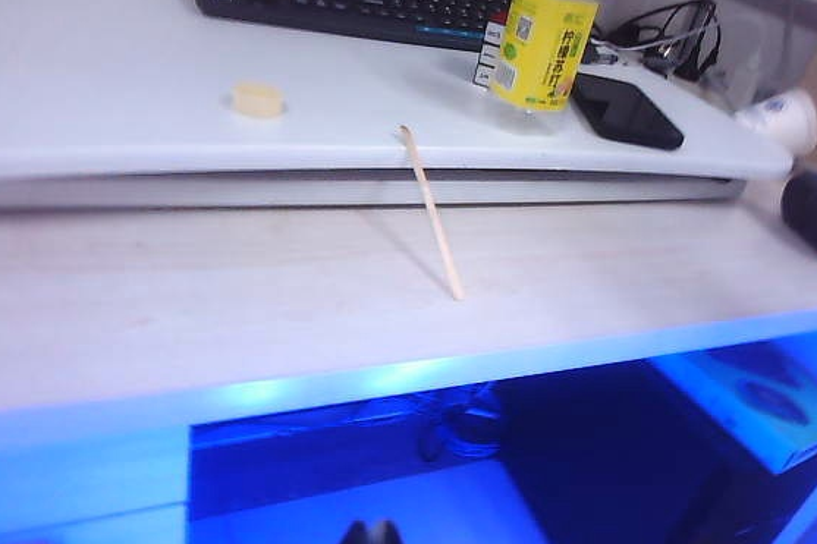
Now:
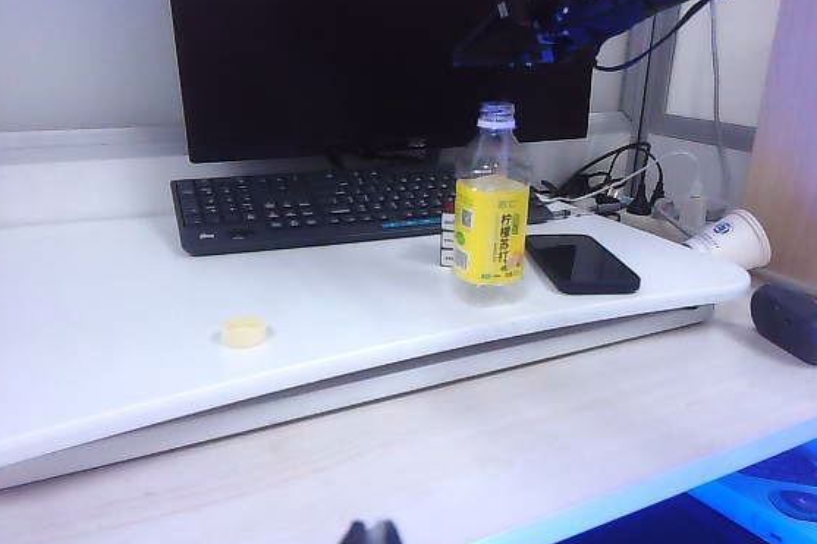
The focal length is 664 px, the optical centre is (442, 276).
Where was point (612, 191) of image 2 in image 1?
[663, 48]
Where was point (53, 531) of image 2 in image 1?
[37, 260]
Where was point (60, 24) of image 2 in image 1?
out of view
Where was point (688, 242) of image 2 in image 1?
[735, 114]
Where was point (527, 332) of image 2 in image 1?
[555, 167]
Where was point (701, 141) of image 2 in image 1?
[771, 12]
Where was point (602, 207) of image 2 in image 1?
[649, 62]
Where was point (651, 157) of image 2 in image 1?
[714, 19]
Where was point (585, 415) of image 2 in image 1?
[597, 263]
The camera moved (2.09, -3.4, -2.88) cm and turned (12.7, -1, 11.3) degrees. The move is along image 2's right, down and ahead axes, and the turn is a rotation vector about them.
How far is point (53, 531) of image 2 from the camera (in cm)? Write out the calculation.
In image 1: (37, 260)
Lens distortion: small
Corrected for the turn = (37, 260) rotated by (-12.7, 1, -11.3) degrees = (59, 489)
Parallax in y = 489 - 531 = -42 px
Pixels from centre = 489 - 276 = 213 px
Depth = (focal length * move down - pixels from centre * move ahead) / parallax = (664 * (-3.4) - 213 * (-2.88)) / (-42) = (-2257.6 - (-613.44)) / (-42) = -1644.16 / (-42) = 39.1 cm
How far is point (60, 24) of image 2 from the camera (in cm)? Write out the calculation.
In image 1: out of view, so can't triangulate
Estimated depth ~ 75.0 cm
